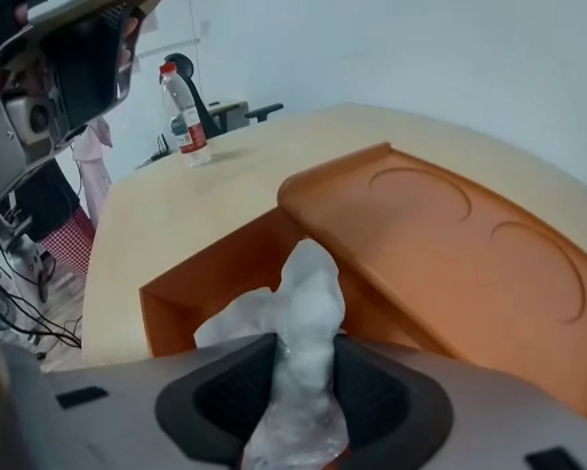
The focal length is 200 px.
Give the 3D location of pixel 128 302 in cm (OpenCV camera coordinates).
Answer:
(-19.4, 7.9, 19.6)

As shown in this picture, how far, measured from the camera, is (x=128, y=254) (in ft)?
0.842

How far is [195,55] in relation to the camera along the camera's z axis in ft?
5.607

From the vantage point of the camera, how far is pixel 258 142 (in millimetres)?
517

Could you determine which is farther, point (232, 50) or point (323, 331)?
point (232, 50)

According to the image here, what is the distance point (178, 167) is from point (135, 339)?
1.454 feet

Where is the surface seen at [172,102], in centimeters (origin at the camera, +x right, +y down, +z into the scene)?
(-25.2, -27.2, 33.9)

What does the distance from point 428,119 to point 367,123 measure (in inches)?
10.77

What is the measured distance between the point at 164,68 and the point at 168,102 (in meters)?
0.071

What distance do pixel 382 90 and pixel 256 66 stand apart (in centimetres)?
107.2

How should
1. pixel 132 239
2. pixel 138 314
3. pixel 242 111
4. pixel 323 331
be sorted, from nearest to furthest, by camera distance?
pixel 323 331 → pixel 138 314 → pixel 132 239 → pixel 242 111

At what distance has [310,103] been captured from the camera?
42.58 inches

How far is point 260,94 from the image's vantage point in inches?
55.20

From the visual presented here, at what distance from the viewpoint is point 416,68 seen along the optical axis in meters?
0.551

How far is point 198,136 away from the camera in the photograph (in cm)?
40.5

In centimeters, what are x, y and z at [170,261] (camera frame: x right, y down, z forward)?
(-15.8, 3.3, 23.7)

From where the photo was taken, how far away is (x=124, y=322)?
17.7 centimetres

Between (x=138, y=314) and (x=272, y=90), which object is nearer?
(x=138, y=314)

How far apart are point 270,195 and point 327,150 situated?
0.198 m

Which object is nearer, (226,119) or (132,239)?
(132,239)

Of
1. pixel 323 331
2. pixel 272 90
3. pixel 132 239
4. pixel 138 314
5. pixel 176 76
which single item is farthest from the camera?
pixel 272 90

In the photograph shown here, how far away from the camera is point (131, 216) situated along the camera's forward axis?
33.5 centimetres

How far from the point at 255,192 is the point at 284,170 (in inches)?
3.29
